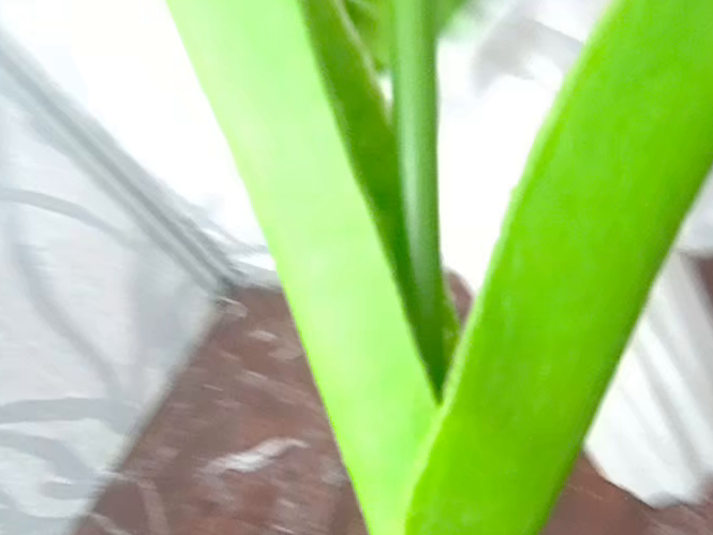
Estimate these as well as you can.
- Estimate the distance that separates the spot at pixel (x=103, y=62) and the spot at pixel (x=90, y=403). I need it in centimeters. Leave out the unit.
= 34.2
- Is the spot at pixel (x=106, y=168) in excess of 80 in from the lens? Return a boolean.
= False
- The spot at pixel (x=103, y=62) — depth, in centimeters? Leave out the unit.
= 73.1
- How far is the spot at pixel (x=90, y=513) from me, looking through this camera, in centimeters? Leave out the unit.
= 74.5
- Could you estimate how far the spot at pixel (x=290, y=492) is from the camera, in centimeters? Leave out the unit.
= 56.1
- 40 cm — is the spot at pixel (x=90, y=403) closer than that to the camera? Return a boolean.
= False
